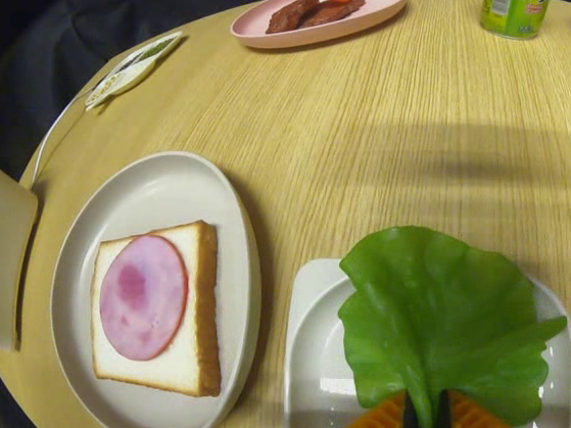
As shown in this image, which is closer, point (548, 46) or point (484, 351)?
point (484, 351)

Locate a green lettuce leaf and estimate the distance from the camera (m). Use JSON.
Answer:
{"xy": [435, 321], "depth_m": 0.126}

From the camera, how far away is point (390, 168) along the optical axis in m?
0.199

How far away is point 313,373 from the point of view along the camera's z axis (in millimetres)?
153

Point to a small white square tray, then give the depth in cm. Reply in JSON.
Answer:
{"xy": [313, 360], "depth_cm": 15.7}

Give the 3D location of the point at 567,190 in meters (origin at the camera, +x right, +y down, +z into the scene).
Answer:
(0.161, -0.023, 0.146)

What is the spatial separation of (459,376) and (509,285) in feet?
0.177

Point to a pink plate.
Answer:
(369, 8)

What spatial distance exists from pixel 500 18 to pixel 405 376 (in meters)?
0.346

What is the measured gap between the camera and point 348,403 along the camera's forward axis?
0.139 meters

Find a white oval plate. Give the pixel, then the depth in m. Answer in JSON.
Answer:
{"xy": [160, 186], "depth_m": 0.249}

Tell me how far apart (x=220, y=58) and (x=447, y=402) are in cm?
43.2

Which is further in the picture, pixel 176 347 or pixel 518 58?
pixel 518 58

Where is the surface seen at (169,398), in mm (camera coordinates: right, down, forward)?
(-88, 120, 174)

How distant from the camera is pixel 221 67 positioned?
1.150ft

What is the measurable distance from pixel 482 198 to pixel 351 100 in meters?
0.134

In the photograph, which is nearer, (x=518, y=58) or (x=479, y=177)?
(x=479, y=177)

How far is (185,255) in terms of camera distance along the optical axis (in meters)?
0.193

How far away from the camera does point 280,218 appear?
0.689 ft

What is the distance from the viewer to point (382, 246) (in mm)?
150

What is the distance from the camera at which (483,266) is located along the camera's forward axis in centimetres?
12.9
